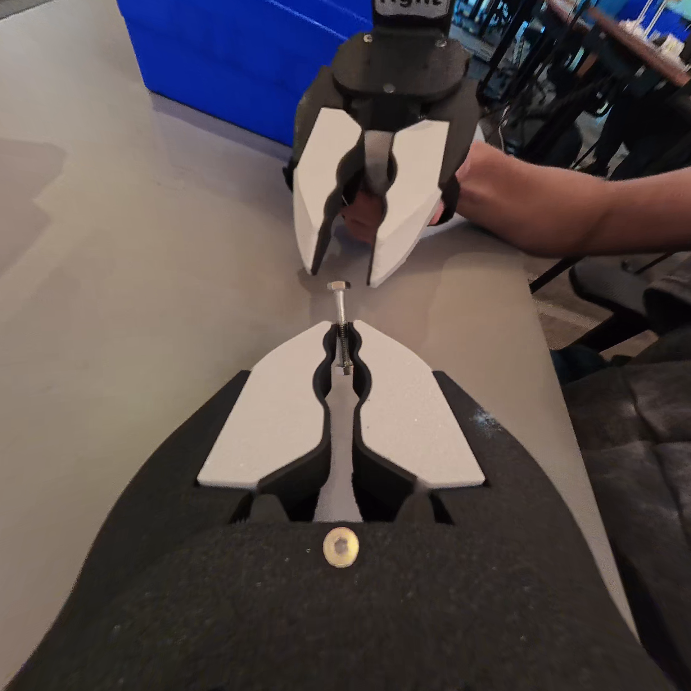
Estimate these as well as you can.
dist the surface at <690, 537> to the bolt near <340, 310> (meters)? Tell me briefly. Answer: About 0.276 m, straight-line.
More than 0.06 m between the camera and the bolt near <340, 310>? Answer: Yes
For the log: distance between the surface at <600, 159> and the surface at <434, 106> (meters)? Answer in a sentence. Answer: I get 3.057 m.
How far from the surface at <269, 193> is the surface at <650, 105> (meters)? Tell me briefly. Answer: Estimated: 2.509 m.
Estimate how far the surface at <631, 7> lies from the surface at <548, 368> in the physical scene. Measure in meters. Tell me briefly. Answer: ~3.308 m
I'd like the distance from the camera to the surface at <548, 368>. Measure in meters. Answer in a sentence. Answer: The depth is 0.275 m.
